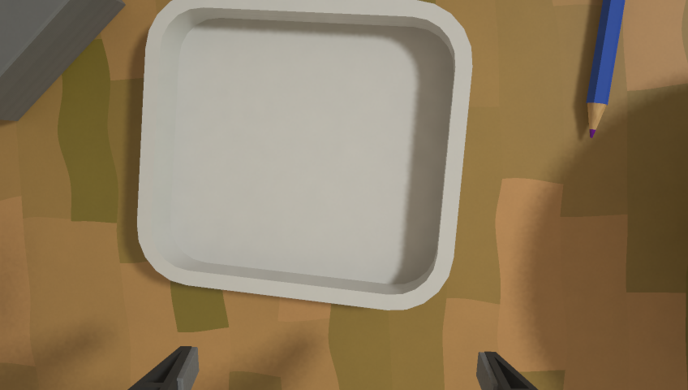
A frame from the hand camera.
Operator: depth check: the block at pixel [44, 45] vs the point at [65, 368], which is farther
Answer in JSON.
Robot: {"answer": "point at [65, 368]"}
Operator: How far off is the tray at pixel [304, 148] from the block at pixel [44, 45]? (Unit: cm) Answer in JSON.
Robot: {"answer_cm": 11}
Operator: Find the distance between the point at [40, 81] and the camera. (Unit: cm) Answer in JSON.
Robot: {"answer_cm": 25}
